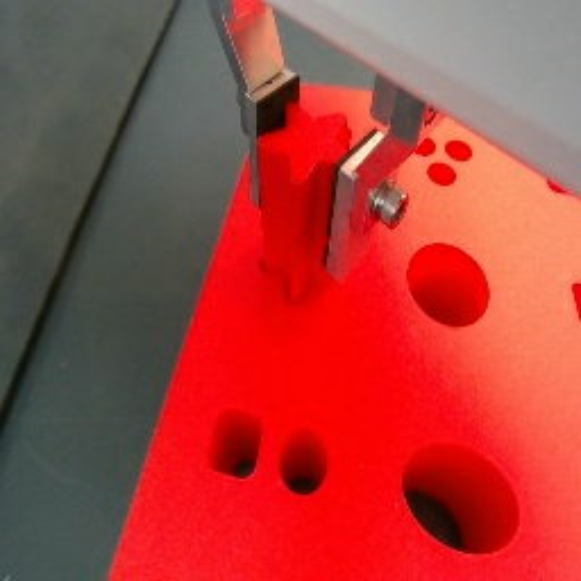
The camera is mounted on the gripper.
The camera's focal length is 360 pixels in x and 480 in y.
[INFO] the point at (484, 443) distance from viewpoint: 0.13m
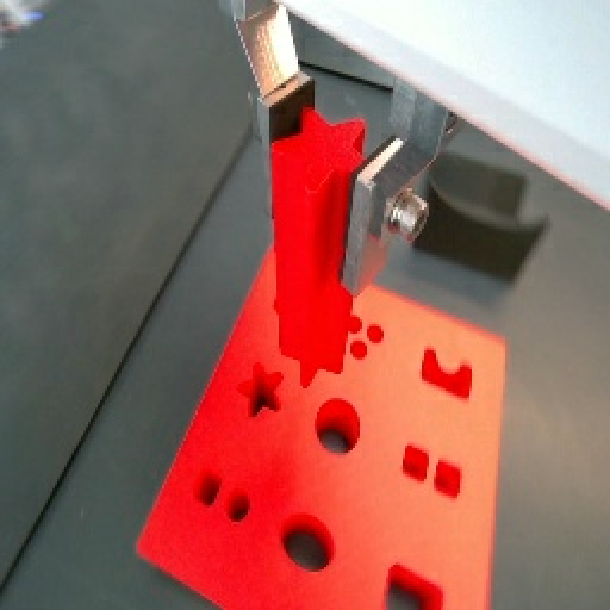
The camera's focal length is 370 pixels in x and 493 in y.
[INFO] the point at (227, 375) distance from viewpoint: 0.31m
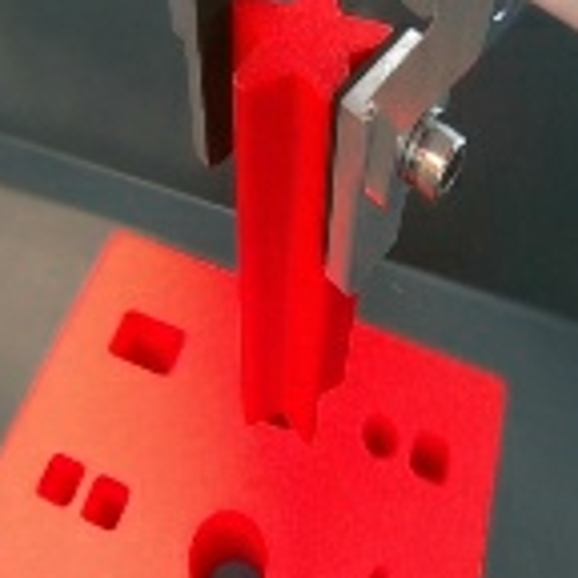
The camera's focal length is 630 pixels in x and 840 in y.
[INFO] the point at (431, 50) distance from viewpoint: 0.11m
